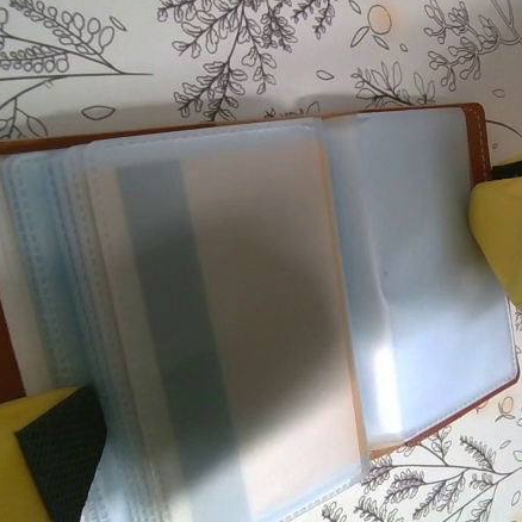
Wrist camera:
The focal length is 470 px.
Operator: For a robot that picked up the card holder at (433, 224), which way would it carry it to reach the credit card, left or right in the frame?
Robot: left
Operator: Toward which side edge of the image should the cloth at (111, 22) be moved to line up with the gripper?
Robot: right
Operator: Moving the card holder at (433, 224) toward the credit card: up or down, as seen in the picture?
Robot: down
